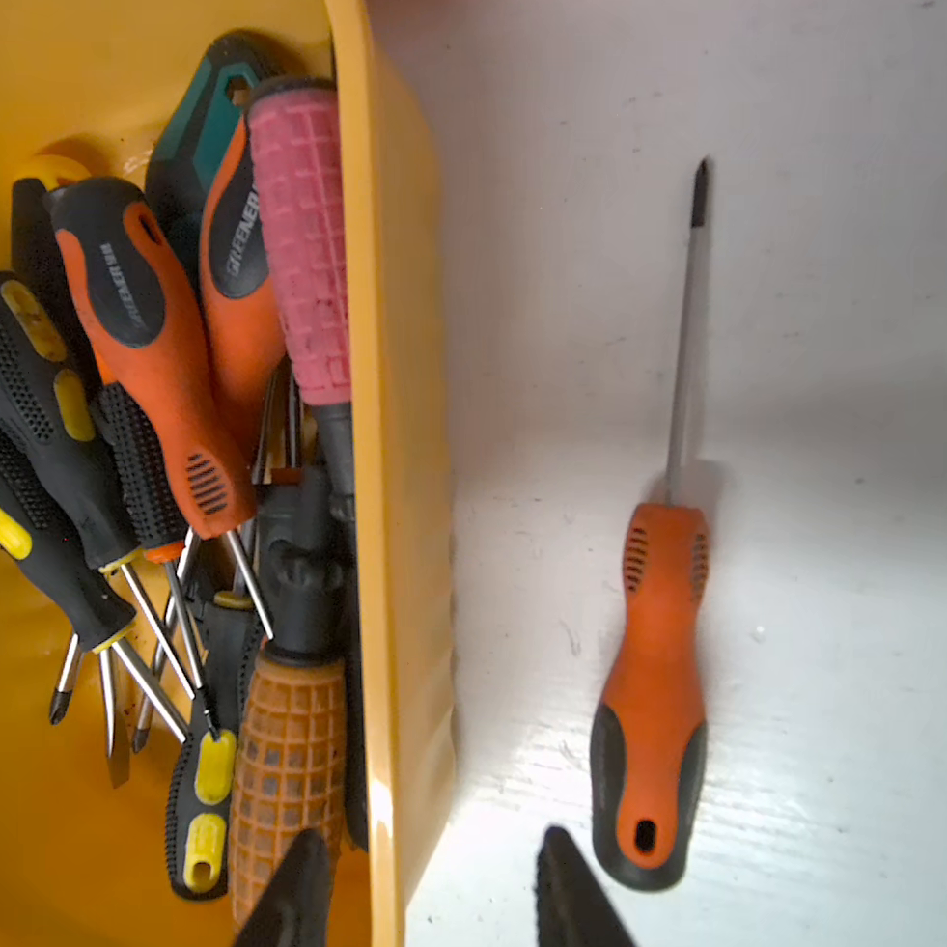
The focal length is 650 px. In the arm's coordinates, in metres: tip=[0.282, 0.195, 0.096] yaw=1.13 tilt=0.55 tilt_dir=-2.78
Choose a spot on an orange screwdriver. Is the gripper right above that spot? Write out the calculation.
Orange screwdriver: pixel (648, 719)
Spot straight below the gripper: (555, 665)
Offset right in the picture ≈ 0.025 m
Offset up in the picture ≈ -0.001 m
Picture right, in the arm's axes = (cos(yaw), sin(yaw)) = (cos(1.13), sin(1.13)) = (0.427, 0.904)
Picture up, in the arm's axes = (-sin(yaw), cos(yaw)) = (-0.904, 0.427)
Move = offset right × picture right + offset up × picture up = 0.025 × (0.427, 0.904) + (-0.001) × (-0.904, 0.427) = (0.012, 0.022) m
New position = tip + move = (0.282, 0.195) + (0.012, 0.022) = (0.294, 0.217) m
Length of the move = √(0.012² + 0.022²) = 0.025 m
Lined up (within 0.02 m)? 0.025 ≥ 0.02, so no
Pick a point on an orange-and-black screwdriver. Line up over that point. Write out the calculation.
Orange-and-black screwdriver: pixel (133, 296)
Spot straight below the gripper: (555, 665)
Offset right in the picture ≈ -0.088 m
Offset up in the picture ≈ 0.086 m
Picture right, in the arm's axes = (cos(yaw), sin(yaw)) = (cos(1.13), sin(1.13)) = (0.427, 0.904)
Picture up, in the arm's axes = (-sin(yaw), cos(yaw)) = (-0.904, 0.427)
Move = offset right × picture right + offset up × picture up = -0.088 × (0.427, 0.904) + 0.086 × (-0.904, 0.427) = (-0.115, -0.043) m
New position = tip + move = (0.282, 0.195) + (-0.115, -0.043) = (0.167, 0.152) m
Length of the move = √((-0.115)² + (-0.043)²) = 0.123 m
Lined up before the move (within 0.02 m)? 0.123 ≥ 0.02, so no
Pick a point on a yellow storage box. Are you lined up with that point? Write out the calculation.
Yellow storage box: pixel (37, 40)
Spot straight below the gripper: (555, 665)
Offset right in the picture ≈ -0.136 m
Offset up in the picture ≈ 0.156 m
Picture right, in the arm's axes = (cos(yaw), sin(yaw)) = (cos(1.13), sin(1.13)) = (0.427, 0.904)
Picture up, in the arm's axes = (-sin(yaw), cos(yaw)) = (-0.904, 0.427)
Move = offset right × picture right + offset up × picture up = -0.136 × (0.427, 0.904) + 0.156 × (-0.904, 0.427) = (-0.199, -0.056) m
New position = tip + move = (0.282, 0.195) + (-0.199, -0.056) = (0.083, 0.139) m
Length of the move = √((-0.199)² + (-0.056)²) = 0.207 m
Lined up (within 0.02 m)? 0.207 ≥ 0.02, so no
